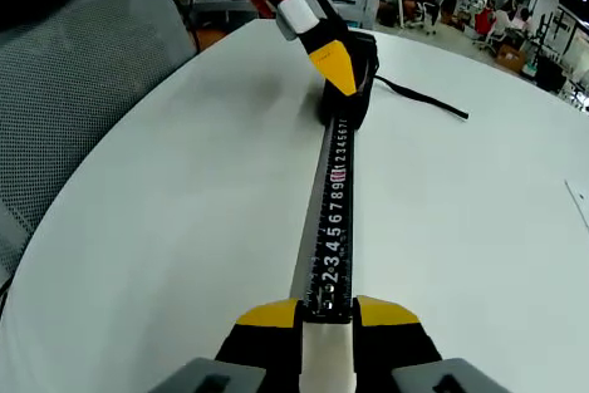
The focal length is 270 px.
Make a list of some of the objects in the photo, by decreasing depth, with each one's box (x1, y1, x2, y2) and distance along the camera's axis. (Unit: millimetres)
white office chair: [475, 18, 509, 55], 3830 mm
cardboard box: [496, 44, 525, 74], 3580 mm

